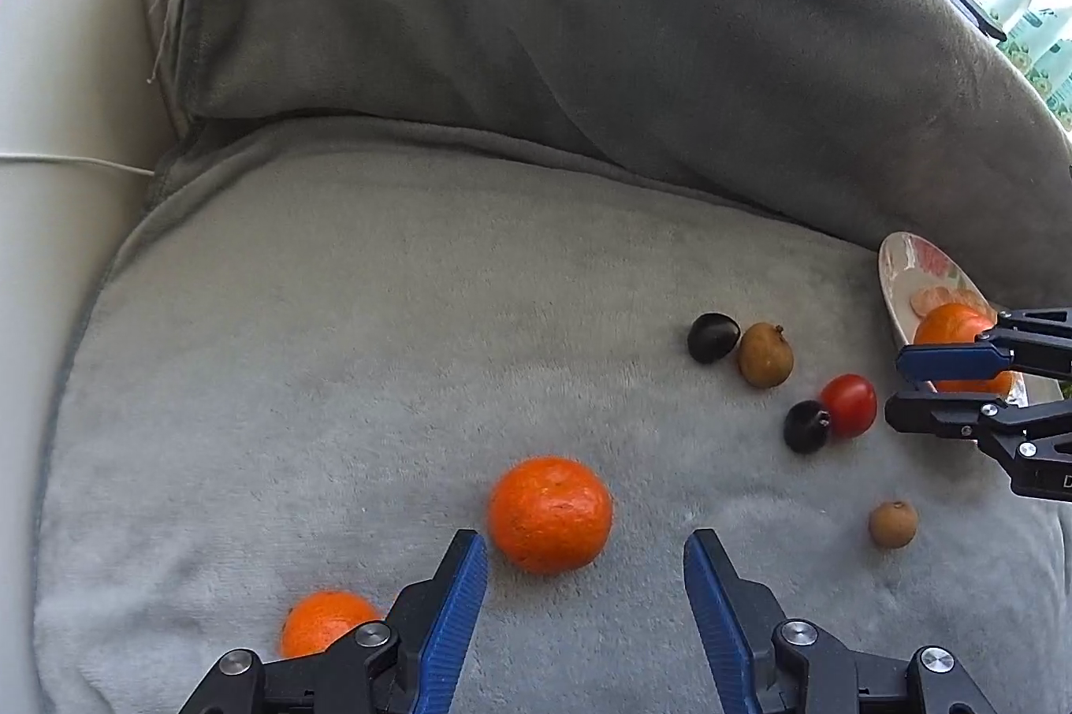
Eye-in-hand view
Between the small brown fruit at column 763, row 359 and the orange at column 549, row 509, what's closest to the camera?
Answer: the orange
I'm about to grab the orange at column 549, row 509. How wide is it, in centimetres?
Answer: Close to 4.0 centimetres.
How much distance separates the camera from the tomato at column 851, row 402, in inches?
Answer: The tomato at column 851, row 402 sits about 8.2 inches away.
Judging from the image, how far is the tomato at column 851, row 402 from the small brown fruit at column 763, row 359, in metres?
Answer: 0.051 metres
